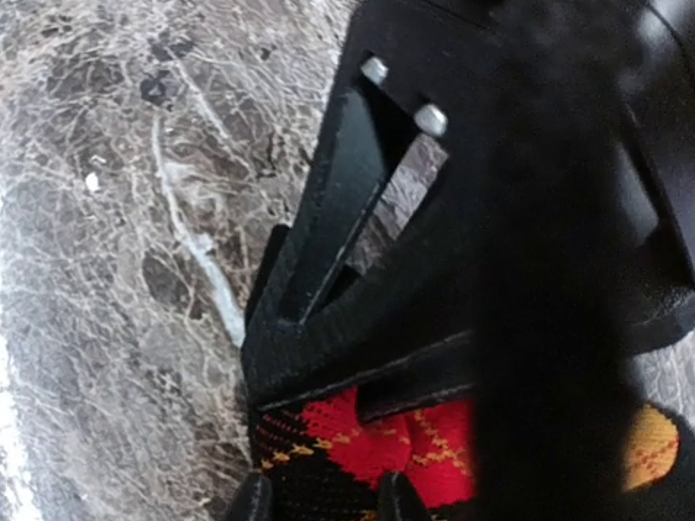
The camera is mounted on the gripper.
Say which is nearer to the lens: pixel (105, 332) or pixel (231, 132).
Pixel (105, 332).
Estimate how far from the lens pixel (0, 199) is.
0.102 m.
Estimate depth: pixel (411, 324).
0.072 m.
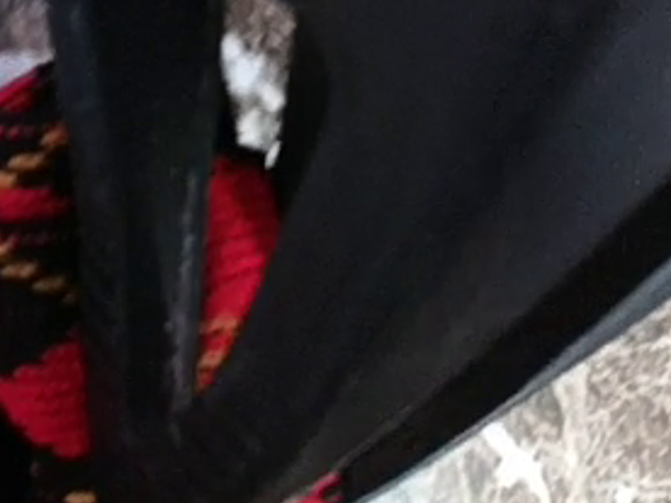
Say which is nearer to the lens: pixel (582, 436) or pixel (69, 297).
Pixel (69, 297).
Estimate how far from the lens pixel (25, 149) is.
0.074 m.
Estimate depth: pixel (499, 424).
0.141 m.
